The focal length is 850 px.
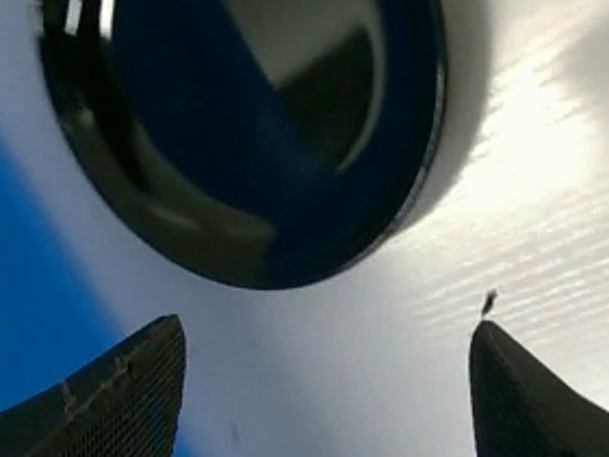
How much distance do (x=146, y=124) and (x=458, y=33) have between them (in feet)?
0.371

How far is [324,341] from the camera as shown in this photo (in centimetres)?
29.6

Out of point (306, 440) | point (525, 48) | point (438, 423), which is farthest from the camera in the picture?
point (306, 440)

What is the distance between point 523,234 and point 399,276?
4.5 cm

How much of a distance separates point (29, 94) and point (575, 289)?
21.4 centimetres

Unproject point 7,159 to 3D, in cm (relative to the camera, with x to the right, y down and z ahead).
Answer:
(-11.7, -2.7, 34.3)

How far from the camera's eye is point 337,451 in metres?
0.311

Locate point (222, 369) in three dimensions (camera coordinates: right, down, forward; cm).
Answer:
(-3.1, 5.4, 32.8)

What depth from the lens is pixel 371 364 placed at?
0.289 meters

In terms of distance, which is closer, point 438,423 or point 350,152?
point 350,152

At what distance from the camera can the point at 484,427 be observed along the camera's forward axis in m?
0.127

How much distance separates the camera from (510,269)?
0.250 meters

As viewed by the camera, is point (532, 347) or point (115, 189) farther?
point (115, 189)

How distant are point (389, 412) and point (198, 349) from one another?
8.1 cm

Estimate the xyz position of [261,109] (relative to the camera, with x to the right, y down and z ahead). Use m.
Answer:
(-0.013, -0.037, 0.267)

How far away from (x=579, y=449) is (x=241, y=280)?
203 mm

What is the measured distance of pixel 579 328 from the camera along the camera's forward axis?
244 millimetres

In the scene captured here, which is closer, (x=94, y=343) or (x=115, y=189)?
(x=115, y=189)

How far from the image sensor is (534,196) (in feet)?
0.781

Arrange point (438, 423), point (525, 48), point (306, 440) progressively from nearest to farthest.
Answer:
1. point (525, 48)
2. point (438, 423)
3. point (306, 440)

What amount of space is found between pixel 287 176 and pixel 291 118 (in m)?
0.019

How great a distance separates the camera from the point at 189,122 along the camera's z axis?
0.927ft

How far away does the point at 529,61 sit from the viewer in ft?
0.742
